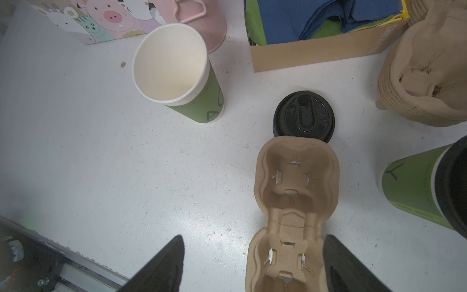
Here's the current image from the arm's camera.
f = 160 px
* **estimated depth of the tan carrier at (295,182):** 241 mm
* **the napkin box at (321,54) offset from fingertips:** Right 116 mm, up 98 mm, forward 222 mm
* **the black lid at (304,116) range from camera:** 229 mm
* **TCP line-up move for the black lid at (304,116):** Right 84 mm, up 24 mm
